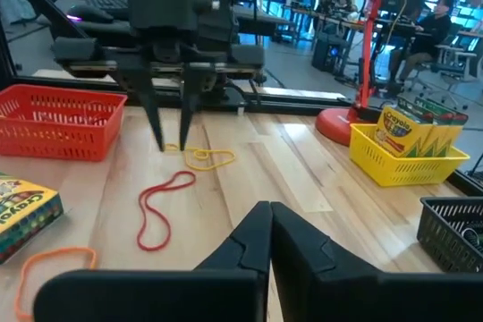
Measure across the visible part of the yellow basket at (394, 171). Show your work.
Real size ≈ 15.3 cm
Edge pixels: (350, 147), (448, 175)
Size in the image = √((448 − 350)² + (175 − 147)²) = 102 px
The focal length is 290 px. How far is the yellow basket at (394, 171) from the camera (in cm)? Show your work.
Depth = focal length × real size / size in the image = 290 × 15.3 / 102 = 43.5 cm
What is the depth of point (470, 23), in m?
3.742
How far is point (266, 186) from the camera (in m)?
0.389
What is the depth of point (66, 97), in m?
0.422
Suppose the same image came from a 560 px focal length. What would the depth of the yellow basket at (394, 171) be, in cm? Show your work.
Depth = focal length × real size / size in the image = 560 × 15.3 / 102 = 84.0 cm
